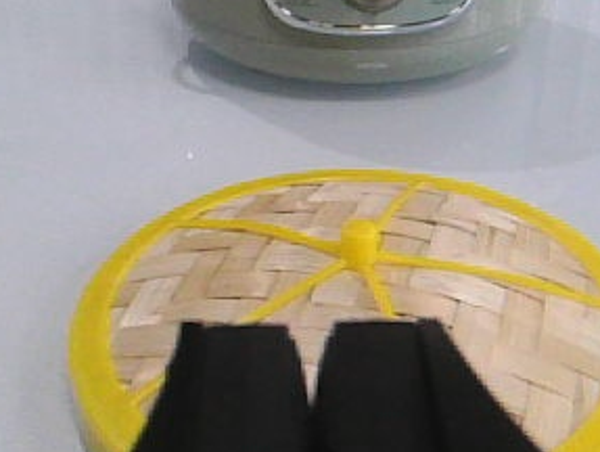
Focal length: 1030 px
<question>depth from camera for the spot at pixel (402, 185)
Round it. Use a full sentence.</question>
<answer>The range from the camera to the spot at pixel (402, 185) is 47 cm.</answer>
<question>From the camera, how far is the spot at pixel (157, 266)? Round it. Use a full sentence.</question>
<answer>The distance between the lens and the spot at pixel (157, 266) is 42 cm.</answer>
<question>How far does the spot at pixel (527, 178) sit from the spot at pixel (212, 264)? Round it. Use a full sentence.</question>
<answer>The estimated distance from the spot at pixel (527, 178) to the spot at pixel (212, 264) is 20 cm.</answer>
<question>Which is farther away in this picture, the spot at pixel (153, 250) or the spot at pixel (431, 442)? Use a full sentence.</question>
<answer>Of the spot at pixel (153, 250) and the spot at pixel (431, 442), the one sitting further away is the spot at pixel (153, 250).</answer>
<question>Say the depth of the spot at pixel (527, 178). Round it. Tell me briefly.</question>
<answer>The spot at pixel (527, 178) sits 53 cm from the camera.</answer>
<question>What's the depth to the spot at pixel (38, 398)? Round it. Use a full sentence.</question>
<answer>The spot at pixel (38, 398) appears at a camera distance of 39 cm.</answer>
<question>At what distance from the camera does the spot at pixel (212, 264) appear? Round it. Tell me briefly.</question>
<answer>The spot at pixel (212, 264) sits 41 cm from the camera.</answer>
